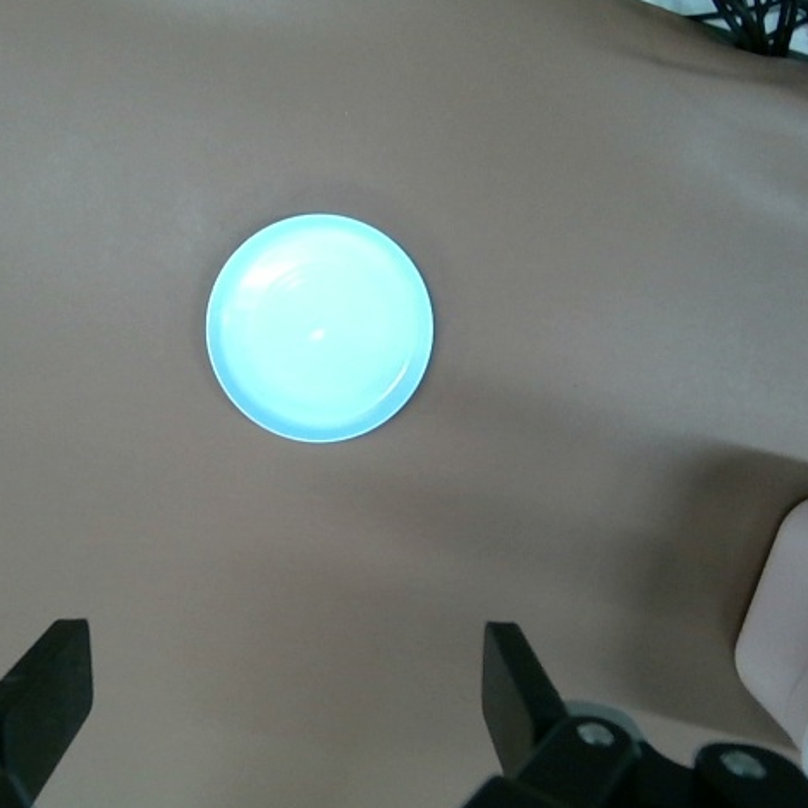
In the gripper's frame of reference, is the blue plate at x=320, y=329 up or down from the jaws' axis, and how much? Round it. Go 4 inches up.
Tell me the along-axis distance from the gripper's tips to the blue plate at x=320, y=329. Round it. Roughly 16 inches ahead of the tips.
